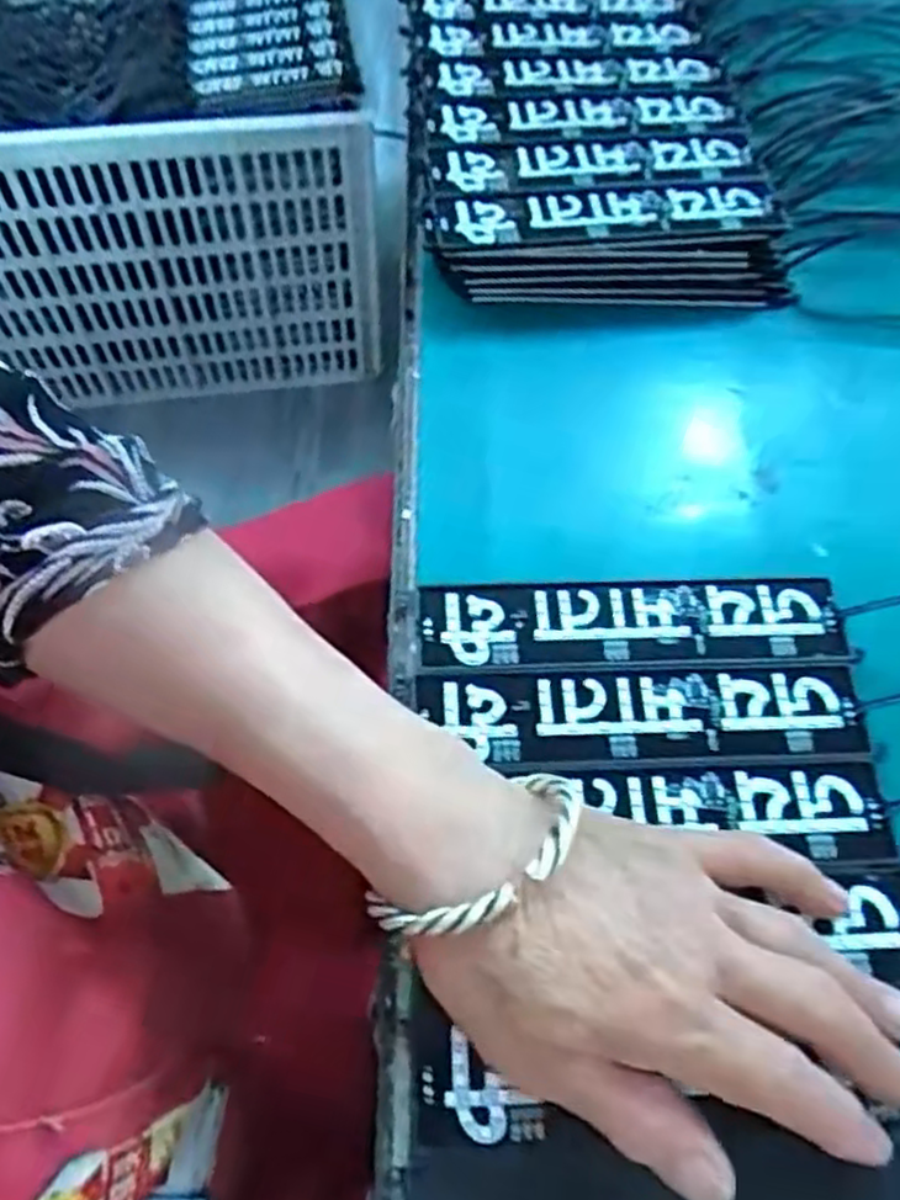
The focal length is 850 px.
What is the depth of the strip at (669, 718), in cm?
32.5
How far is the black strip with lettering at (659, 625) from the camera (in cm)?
34.3
